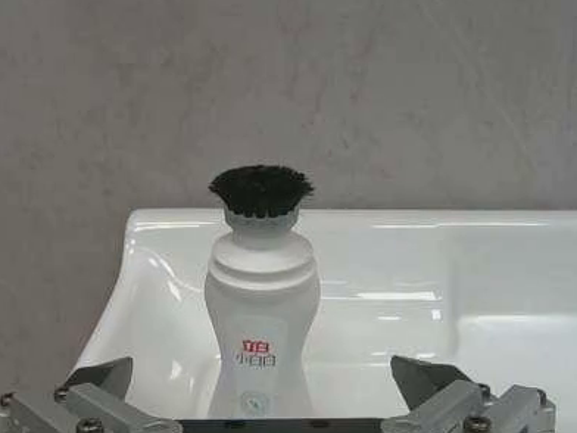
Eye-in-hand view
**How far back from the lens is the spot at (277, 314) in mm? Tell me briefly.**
Maybe 200 mm.

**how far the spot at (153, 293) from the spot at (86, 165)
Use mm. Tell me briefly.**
Estimated: 110 mm.

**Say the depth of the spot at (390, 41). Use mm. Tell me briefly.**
It's 373 mm away.

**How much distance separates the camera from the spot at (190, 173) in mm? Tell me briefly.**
Somewhere near 398 mm.

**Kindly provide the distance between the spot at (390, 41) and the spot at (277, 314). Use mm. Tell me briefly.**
About 234 mm apart.

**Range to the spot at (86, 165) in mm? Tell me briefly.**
I'd estimate 393 mm.

